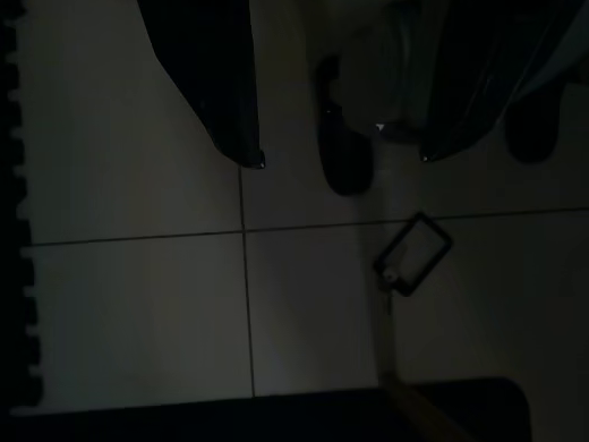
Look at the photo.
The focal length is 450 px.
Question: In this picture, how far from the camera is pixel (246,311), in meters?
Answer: About 0.626 meters

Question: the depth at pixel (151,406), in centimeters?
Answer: About 62.0 centimeters

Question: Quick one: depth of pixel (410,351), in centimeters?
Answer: About 61.8 centimeters

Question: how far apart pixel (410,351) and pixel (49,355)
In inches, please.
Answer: About 19.6 inches

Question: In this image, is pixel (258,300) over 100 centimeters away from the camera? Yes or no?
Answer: No

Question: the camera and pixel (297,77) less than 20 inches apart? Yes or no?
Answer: No

